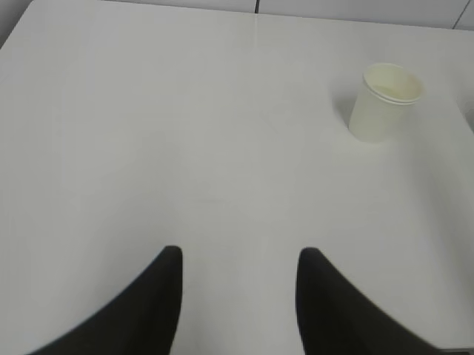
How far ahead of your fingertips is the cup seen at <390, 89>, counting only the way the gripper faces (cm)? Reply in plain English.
The remaining forward travel before the fingers are even with the cup seen at <390, 89> is 38.8cm.
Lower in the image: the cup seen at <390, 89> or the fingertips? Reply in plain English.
The fingertips are lower in the image.
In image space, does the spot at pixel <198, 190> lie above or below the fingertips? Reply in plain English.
In the image, the spot at pixel <198, 190> is above the fingertips.
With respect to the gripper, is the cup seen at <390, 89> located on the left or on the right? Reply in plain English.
Measured against the claw, the cup seen at <390, 89> lies right.
